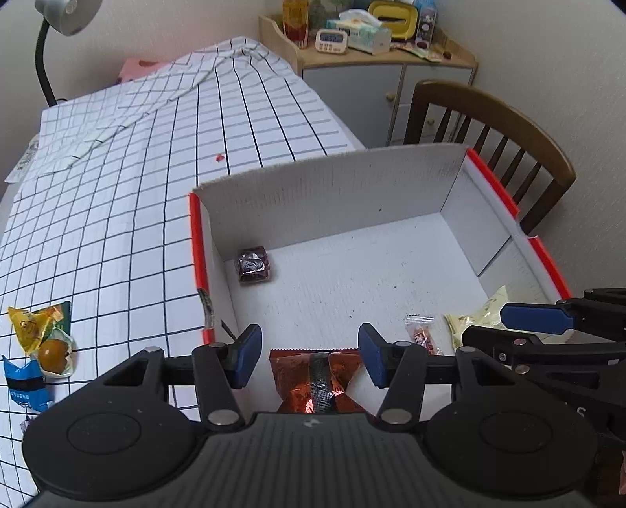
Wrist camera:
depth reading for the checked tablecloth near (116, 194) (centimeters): 37.1
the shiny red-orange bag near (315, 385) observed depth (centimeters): 18.4
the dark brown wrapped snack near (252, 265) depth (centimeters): 27.9
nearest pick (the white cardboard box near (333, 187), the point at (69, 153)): white cardboard box near (333, 187)
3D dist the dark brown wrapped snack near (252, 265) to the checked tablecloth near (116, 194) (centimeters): 27.9
